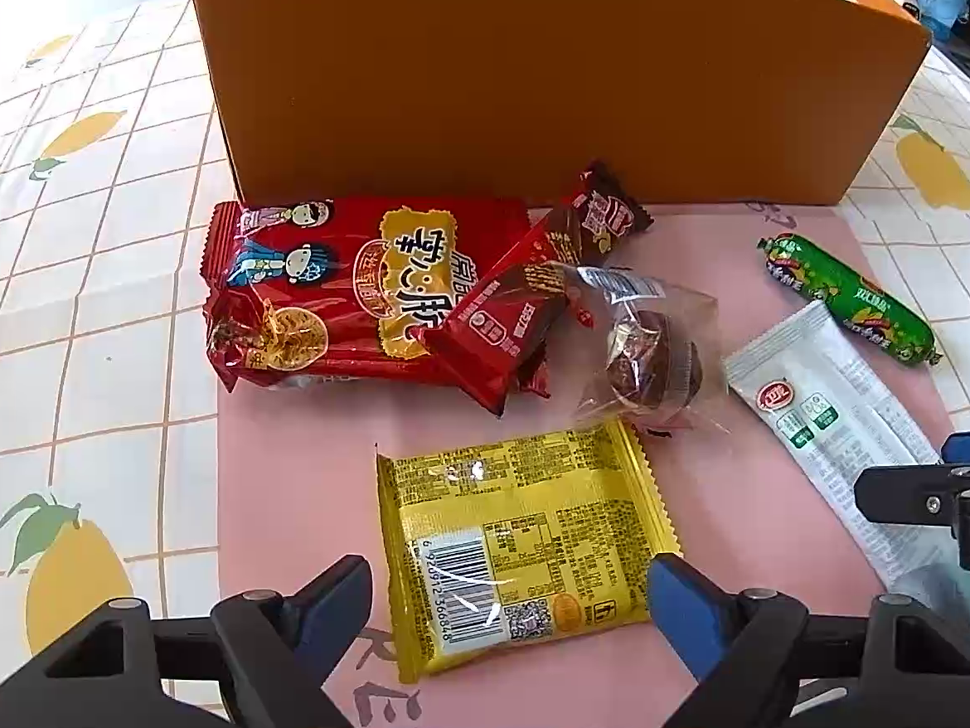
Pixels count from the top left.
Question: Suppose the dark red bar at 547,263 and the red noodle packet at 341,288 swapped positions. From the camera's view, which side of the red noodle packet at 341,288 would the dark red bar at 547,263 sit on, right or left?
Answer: left

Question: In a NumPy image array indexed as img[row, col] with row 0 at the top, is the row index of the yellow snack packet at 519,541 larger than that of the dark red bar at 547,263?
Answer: yes

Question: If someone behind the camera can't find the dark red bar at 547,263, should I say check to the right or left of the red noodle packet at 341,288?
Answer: right

